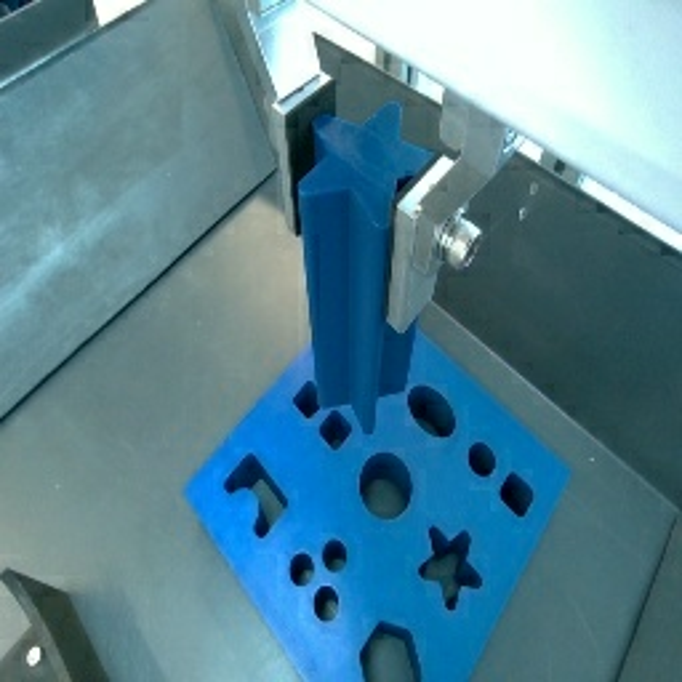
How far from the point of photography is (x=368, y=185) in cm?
11.9

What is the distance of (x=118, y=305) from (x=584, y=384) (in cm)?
50.7

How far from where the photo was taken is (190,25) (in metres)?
0.511

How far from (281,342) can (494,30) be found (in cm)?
41.0

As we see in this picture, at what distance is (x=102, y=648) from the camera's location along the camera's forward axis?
346 mm

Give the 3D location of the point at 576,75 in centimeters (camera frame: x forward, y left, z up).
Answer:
(6.5, -3.8, 3.1)

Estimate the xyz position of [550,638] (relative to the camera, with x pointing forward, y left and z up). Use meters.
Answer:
(0.336, -0.177, -0.183)

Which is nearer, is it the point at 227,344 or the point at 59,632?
the point at 59,632

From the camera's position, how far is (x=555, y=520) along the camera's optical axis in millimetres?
376

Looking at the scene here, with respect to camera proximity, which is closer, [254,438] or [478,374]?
[254,438]

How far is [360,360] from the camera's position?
0.154m

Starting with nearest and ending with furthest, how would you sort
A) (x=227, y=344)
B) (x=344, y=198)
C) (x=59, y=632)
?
(x=344, y=198), (x=59, y=632), (x=227, y=344)

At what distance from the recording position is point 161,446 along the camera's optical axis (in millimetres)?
421

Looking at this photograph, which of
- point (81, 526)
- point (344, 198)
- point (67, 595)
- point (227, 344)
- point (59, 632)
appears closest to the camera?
point (344, 198)

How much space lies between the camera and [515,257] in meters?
0.369

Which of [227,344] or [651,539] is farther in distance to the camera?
[227,344]

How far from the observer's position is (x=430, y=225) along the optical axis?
102 mm

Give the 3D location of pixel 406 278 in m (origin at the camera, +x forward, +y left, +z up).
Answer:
(0.116, -0.020, 0.013)

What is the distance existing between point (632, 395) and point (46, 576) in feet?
1.744

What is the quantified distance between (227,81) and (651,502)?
59.2 cm

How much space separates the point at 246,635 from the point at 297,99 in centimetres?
33.2

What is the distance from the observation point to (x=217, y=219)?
1.813ft

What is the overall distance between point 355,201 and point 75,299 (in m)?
0.460
